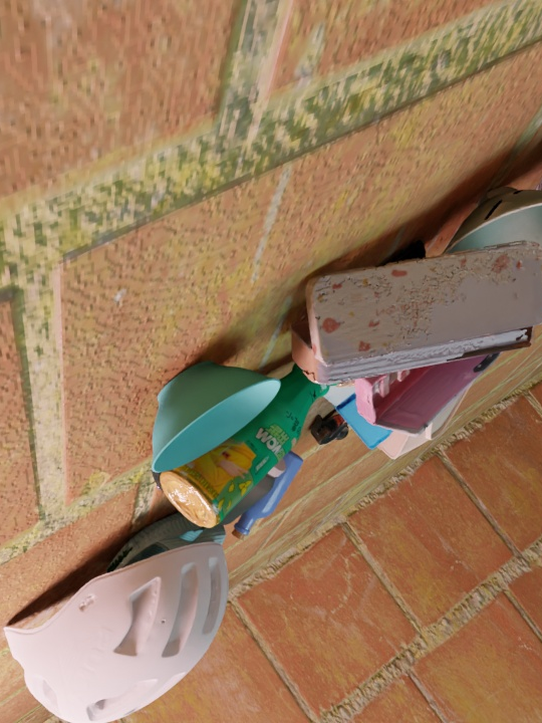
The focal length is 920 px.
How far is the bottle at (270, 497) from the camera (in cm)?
120.2
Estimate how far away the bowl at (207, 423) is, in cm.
73.4
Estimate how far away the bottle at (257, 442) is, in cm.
84.9
